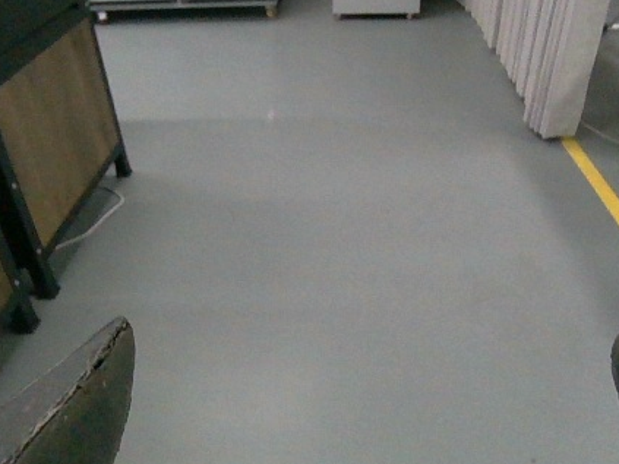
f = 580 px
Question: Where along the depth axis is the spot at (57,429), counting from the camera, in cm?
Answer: Its depth is about 7.6 centimetres.

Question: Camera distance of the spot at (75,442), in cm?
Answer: Approximately 8.1 centimetres.

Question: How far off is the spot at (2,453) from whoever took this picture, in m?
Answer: Somewhere near 0.069 metres.

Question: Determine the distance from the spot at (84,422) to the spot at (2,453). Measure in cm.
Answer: I get 1.4 centimetres.

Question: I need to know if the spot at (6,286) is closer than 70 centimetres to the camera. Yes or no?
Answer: no

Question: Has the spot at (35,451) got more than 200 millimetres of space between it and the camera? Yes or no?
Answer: no

